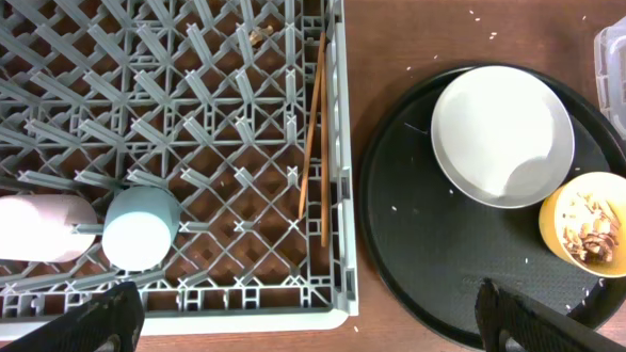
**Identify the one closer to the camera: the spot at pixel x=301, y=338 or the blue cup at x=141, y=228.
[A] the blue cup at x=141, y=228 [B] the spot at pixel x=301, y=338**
A

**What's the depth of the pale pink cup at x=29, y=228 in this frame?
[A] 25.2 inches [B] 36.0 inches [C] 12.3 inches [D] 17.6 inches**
C

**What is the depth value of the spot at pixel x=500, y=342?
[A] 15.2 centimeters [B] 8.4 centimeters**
B

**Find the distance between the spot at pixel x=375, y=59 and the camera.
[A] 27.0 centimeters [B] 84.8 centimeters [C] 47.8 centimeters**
C

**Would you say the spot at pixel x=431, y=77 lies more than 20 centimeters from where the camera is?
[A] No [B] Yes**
B

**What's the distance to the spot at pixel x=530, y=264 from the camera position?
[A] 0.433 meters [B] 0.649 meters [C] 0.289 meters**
A

